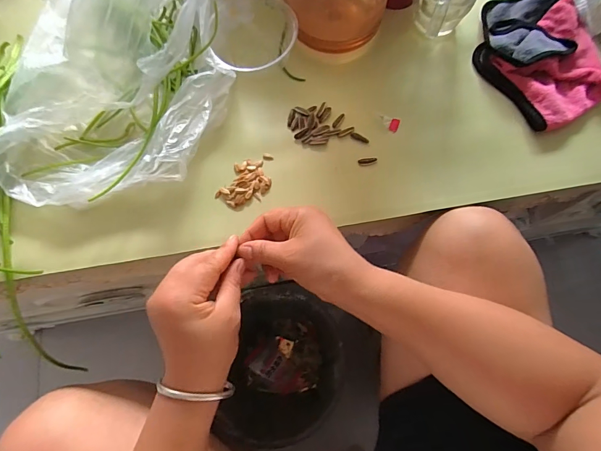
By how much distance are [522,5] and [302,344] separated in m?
0.660

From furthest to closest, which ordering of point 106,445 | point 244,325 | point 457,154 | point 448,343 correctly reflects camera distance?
point 244,325 > point 457,154 > point 106,445 > point 448,343

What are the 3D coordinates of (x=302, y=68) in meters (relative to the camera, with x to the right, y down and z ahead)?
(0.004, -0.199, 0.469)

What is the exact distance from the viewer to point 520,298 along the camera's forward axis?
35.6cm

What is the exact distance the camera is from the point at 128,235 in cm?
40.3

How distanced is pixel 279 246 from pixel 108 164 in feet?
0.722

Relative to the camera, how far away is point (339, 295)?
1.026ft

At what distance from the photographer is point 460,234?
37.8cm

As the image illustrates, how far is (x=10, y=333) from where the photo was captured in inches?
32.43

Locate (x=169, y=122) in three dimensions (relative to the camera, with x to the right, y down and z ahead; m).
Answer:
(-0.137, -0.109, 0.393)

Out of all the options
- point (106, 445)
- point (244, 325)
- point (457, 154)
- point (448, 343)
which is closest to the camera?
point (448, 343)

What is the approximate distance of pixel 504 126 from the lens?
430 millimetres

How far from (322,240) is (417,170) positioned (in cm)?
17.2

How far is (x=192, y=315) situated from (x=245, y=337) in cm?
42.6

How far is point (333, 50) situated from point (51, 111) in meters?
0.348

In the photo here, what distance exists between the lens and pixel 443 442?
0.452m

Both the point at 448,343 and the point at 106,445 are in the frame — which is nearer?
the point at 448,343

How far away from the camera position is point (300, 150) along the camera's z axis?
43.2cm

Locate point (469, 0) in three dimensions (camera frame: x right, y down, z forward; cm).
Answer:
(20.2, -26.8, 43.2)

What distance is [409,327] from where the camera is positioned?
0.999ft

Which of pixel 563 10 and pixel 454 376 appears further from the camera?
pixel 563 10

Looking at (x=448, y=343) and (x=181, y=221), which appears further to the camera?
(x=181, y=221)

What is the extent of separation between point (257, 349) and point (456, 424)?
0.374 m
